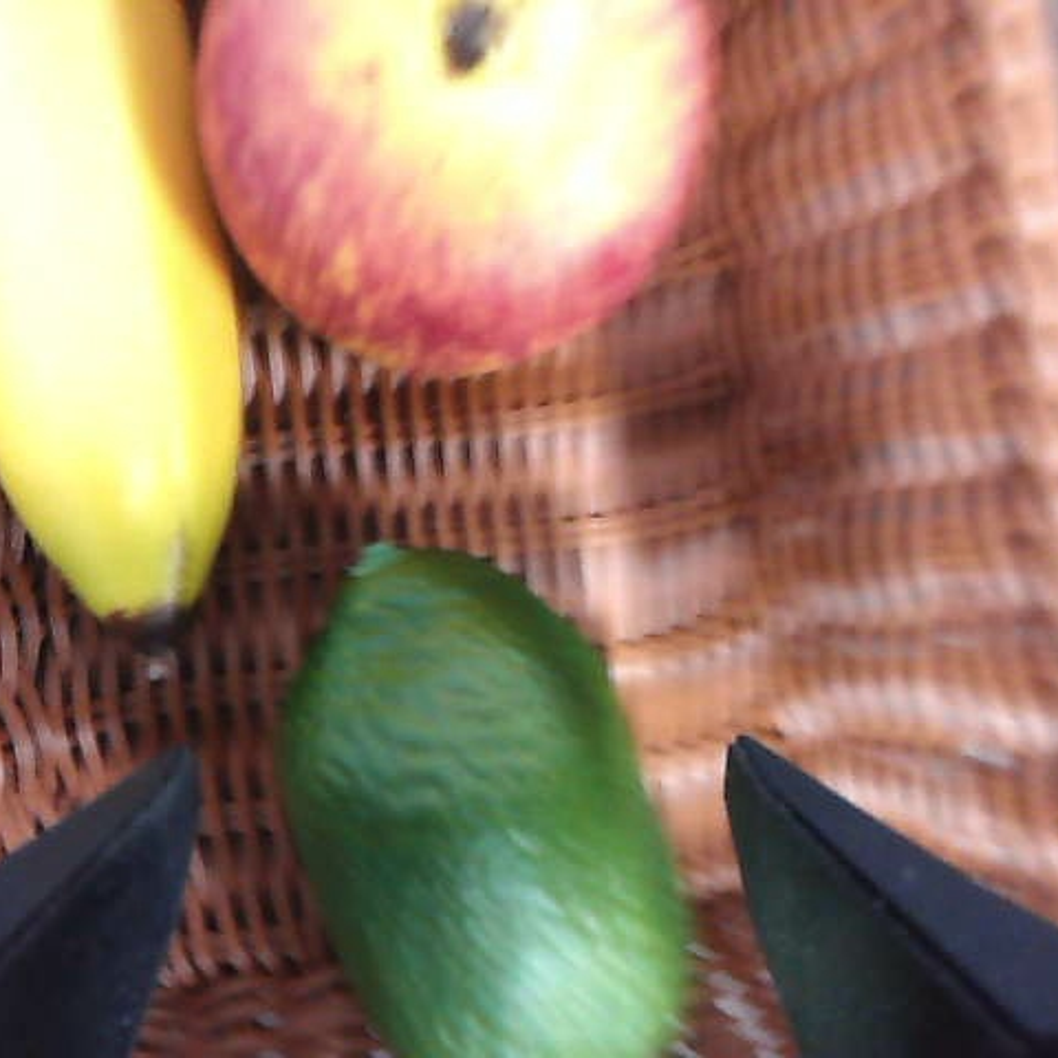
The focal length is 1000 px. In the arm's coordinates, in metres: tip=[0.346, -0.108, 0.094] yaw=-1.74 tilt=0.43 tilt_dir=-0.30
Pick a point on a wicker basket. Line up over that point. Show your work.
Wicker basket: pixel (847, 508)
Where the gripper would land: (470, 760)
Error right in the picture ≈ 0.065 m
Error up in the picture ≈ 0.035 m
Picture right, in the arm's axes = (cos(yaw), sin(yaw)) = (cos(-1.74), sin(-1.74)) = (-0.168, -0.986)
Picture up, in the arm's axes = (-sin(yaw), cos(yaw)) = (0.986, -0.168)
Move = error right · picture right + error up · picture up = 0.065 · (-0.168, -0.986) + 0.035 · (0.986, -0.168) = (0.024, -0.070) m
Target = tip + move = (0.346, -0.108) + (0.024, -0.070) = (0.370, -0.178) m
Length of the move = √(0.024² + (-0.070)²) = 0.074 m
Lined up before the move (within 0.02 m)? 0.074 ≥ 0.02, so no
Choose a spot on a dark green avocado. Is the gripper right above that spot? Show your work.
Dark green avocado: pixel (481, 825)
Where the gripper would land: (470, 760)
Error right in the picture ≈ 0.001 m
Error up in the picture ≈ -0.008 m
Picture right, in the arm's axes = (cos(yaw), sin(yaw)) = (cos(-1.74), sin(-1.74)) = (-0.168, -0.986)
Picture up, in the arm's axes = (-sin(yaw), cos(yaw)) = (0.986, -0.168)
Move = error right · picture right + error up · picture up = 0.001 · (-0.168, -0.986) + (-0.008) · (0.986, -0.168) = (-0.008, 0.000) m
Target = tip + move = (0.346, -0.108) + (-0.008, 0.000) = (0.338, -0.108) m
Length of the move = √((-0.008)² + 0.000²) = 0.008 m
Lined up (within 0.02 m)? 0.008 < 0.02, so yes
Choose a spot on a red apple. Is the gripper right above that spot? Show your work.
Red apple: pixel (450, 166)
Where the gripper would land: (470, 760)
Error right in the picture ≈ -0.002 m
Error up in the picture ≈ 0.073 m
Picture right, in the arm's axes = (cos(yaw), sin(yaw)) = (cos(-1.74), sin(-1.74)) = (-0.168, -0.986)
Picture up, in the arm's axes = (-sin(yaw), cos(yaw)) = (0.986, -0.168)
Move = error right · picture right + error up · picture up = -0.002 · (-0.168, -0.986) + 0.073 · (0.986, -0.168) = (0.072, -0.010) m
Target = tip + move = (0.346, -0.108) + (0.072, -0.010) = (0.418, -0.118) m
Length of the move = √(0.072² + (-0.010)²) = 0.073 m
Lined up (within 0.02 m)? 0.073 ≥ 0.02, so no
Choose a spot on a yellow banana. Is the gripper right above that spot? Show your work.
Yellow banana: pixel (73, 287)
Where the gripper would land: (470, 760)
Error right in the picture ≈ -0.054 m
Error up in the picture ≈ 0.065 m
Picture right, in the arm's axes = (cos(yaw), sin(yaw)) = (cos(-1.74), sin(-1.74)) = (-0.168, -0.986)
Picture up, in the arm's axes = (-sin(yaw), cos(yaw)) = (0.986, -0.168)
Move = error right · picture right + error up · picture up = -0.054 · (-0.168, -0.986) + 0.065 · (0.986, -0.168) = (0.073, 0.042) m
Target = tip + move = (0.346, -0.108) + (0.073, 0.042) = (0.419, -0.066) m
Length of the move = √(0.073² + 0.042²) = 0.084 m
Lined up (within 0.02 m)? 0.084 ≥ 0.02, so no
